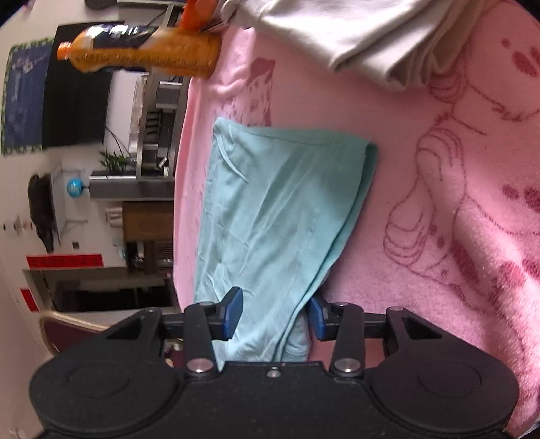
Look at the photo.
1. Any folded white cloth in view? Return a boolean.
True
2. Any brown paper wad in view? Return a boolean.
False
